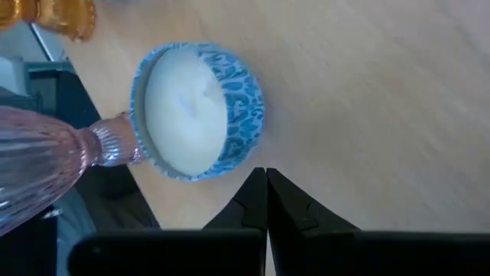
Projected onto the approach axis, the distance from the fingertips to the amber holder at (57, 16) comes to 8 centimetres.
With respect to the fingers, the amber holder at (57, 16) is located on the left.
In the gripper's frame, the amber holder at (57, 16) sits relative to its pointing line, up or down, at 7 centimetres up.
